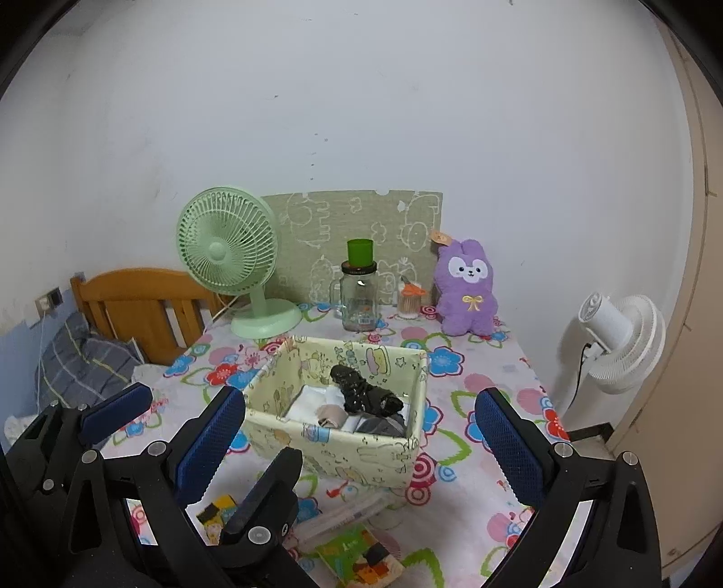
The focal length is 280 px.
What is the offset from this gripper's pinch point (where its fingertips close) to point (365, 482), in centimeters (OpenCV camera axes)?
(0.5, 15.7, 14.1)

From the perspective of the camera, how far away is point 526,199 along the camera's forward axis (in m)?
0.558

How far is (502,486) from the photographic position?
0.251 meters

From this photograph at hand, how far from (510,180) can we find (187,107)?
87.4cm

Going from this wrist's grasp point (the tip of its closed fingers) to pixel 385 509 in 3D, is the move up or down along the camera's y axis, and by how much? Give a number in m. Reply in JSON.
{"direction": "down", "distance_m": 0.182}

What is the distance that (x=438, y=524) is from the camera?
0.222m

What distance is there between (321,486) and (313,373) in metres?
0.173

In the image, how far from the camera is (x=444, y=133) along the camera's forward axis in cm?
51.8

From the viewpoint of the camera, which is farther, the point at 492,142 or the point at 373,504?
the point at 492,142

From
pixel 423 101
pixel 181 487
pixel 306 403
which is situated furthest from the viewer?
pixel 423 101

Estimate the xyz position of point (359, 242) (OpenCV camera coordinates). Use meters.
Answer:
(-0.001, -0.131, 0.533)

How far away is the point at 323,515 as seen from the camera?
220 mm

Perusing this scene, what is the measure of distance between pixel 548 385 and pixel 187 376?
106.1 centimetres

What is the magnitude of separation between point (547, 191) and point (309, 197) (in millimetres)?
601

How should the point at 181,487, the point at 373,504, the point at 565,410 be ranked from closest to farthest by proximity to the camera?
the point at 181,487, the point at 373,504, the point at 565,410

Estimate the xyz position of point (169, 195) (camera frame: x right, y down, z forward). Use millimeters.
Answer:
(-553, -334, 621)

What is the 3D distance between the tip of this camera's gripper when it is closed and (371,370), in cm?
25.3

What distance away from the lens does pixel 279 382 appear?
1.155ft

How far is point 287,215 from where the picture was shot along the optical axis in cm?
64.1

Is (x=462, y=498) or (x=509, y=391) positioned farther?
(x=509, y=391)

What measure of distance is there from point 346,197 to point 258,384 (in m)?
0.470

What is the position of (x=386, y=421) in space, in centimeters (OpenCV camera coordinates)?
(3.2, 13.3, 31.3)

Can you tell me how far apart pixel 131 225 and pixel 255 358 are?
0.689 m

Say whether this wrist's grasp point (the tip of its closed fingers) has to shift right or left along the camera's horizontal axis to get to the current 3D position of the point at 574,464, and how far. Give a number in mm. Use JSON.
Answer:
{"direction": "right", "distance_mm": 61}

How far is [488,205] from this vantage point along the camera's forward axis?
1.901 feet

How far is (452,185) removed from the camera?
1.876 feet

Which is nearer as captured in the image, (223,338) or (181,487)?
(181,487)
